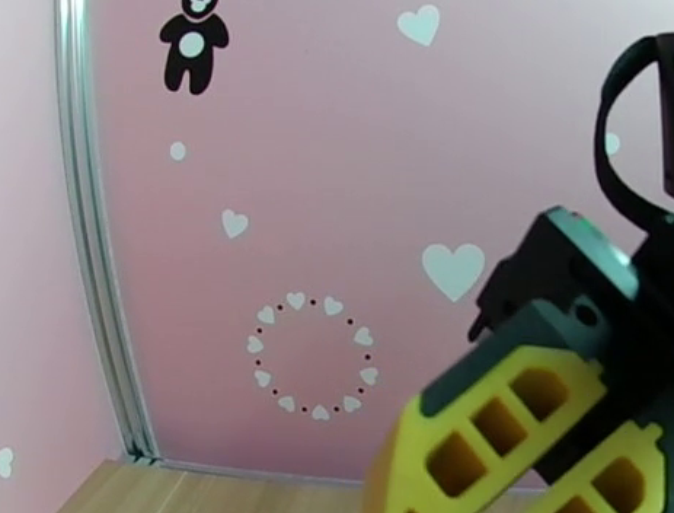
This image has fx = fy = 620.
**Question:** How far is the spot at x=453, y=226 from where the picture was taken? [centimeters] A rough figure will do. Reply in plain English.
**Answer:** The spot at x=453, y=226 is at a depth of 67 centimeters.

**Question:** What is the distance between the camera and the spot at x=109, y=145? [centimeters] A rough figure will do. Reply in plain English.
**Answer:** The camera is separated from the spot at x=109, y=145 by 77 centimeters.

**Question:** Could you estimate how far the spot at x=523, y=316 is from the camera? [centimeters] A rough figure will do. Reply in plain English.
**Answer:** The range from the camera to the spot at x=523, y=316 is 13 centimeters.

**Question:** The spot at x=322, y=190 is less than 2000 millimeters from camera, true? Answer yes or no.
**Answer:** yes

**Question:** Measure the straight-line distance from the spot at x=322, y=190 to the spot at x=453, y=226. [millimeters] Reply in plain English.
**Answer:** The distance separating the spot at x=322, y=190 and the spot at x=453, y=226 is roughly 154 millimeters.

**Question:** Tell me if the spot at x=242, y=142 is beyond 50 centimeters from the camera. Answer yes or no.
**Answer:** yes

